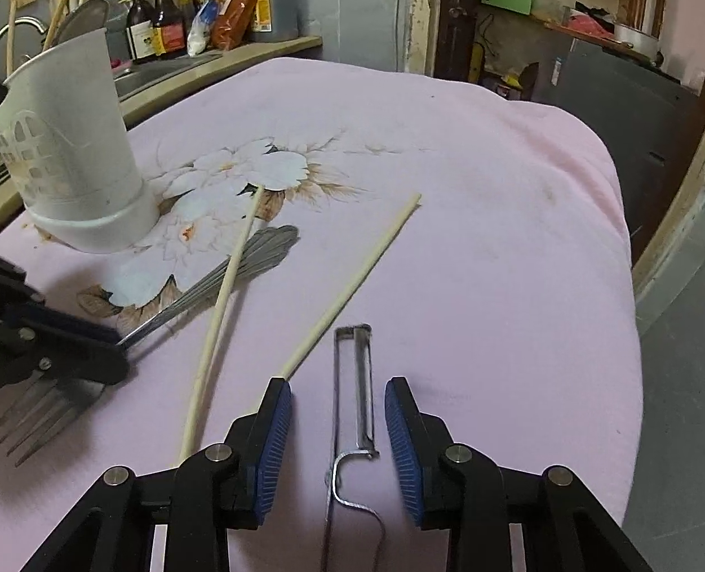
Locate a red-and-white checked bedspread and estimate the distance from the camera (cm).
I don't see a red-and-white checked bedspread.
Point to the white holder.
(x=72, y=148)
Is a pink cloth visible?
Yes
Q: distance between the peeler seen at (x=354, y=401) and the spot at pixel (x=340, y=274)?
~6.5 cm
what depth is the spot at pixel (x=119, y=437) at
~10.6 cm
